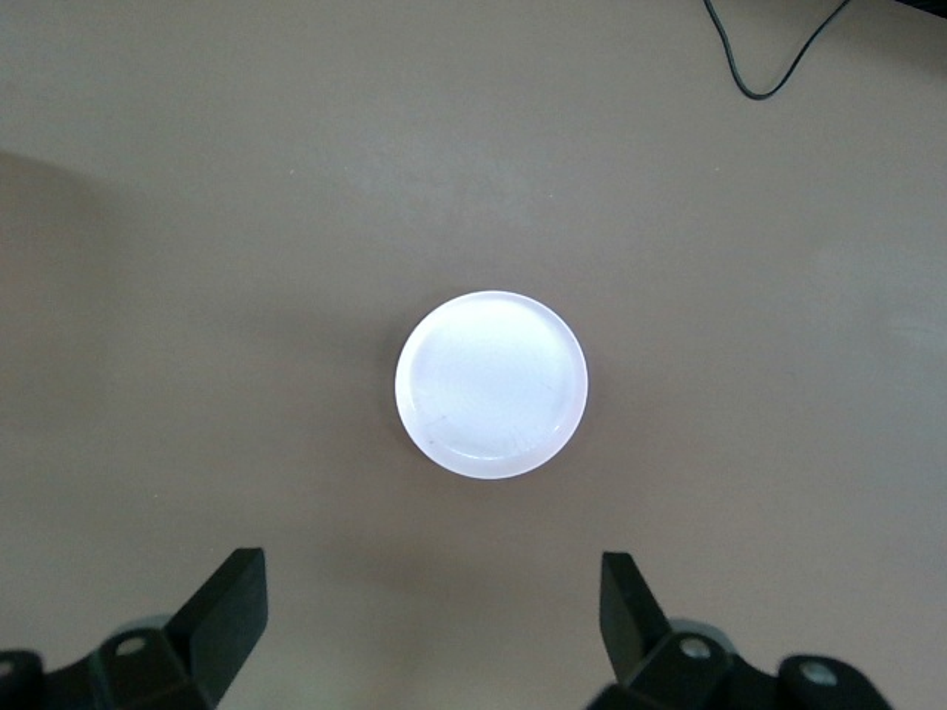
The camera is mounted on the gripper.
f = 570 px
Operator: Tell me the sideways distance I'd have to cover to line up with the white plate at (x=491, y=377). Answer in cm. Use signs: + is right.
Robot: 2.9
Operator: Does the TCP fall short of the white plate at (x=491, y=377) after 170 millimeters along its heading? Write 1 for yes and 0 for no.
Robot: 1
